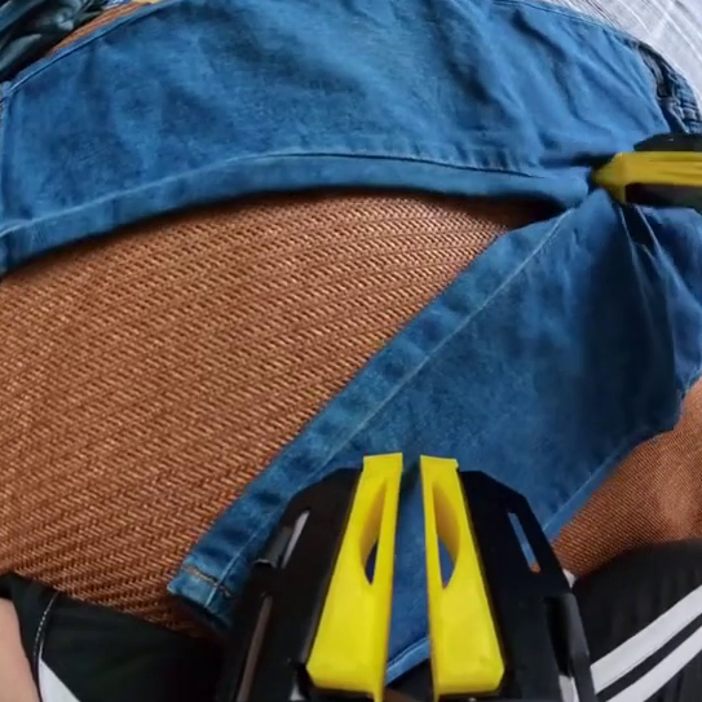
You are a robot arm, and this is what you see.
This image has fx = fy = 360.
| the point at column 163, row 579 z-depth | 31.7 centimetres |
| the point at column 392, row 242 camera depth | 40.6 centimetres |
| range to the point at column 252, row 250 | 36.7 centimetres |
| the point at column 351, row 361 camera depth | 38.3 centimetres |
| the point at column 145, row 410 z distance from camera | 33.2 centimetres |
